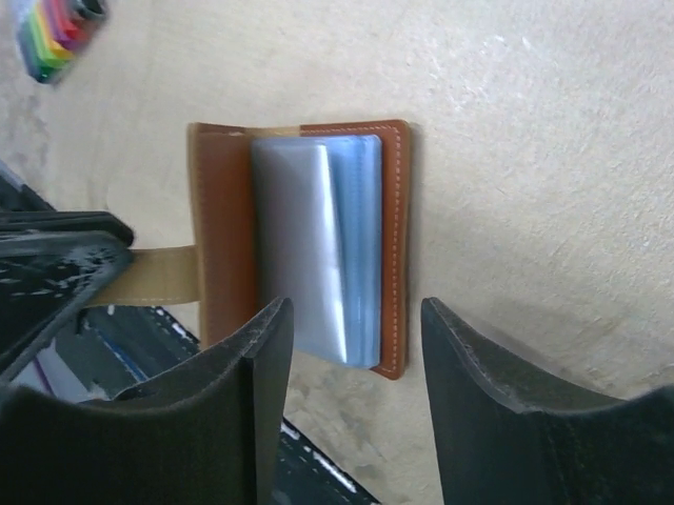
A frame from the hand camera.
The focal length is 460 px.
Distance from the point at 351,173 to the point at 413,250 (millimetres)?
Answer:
39 millimetres
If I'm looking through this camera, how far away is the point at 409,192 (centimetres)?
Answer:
17.4 centimetres
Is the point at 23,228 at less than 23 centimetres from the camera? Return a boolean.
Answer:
true
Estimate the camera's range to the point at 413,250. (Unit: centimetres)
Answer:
18.0 centimetres
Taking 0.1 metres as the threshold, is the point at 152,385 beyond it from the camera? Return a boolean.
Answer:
false
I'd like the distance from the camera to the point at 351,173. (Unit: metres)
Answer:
0.170 metres
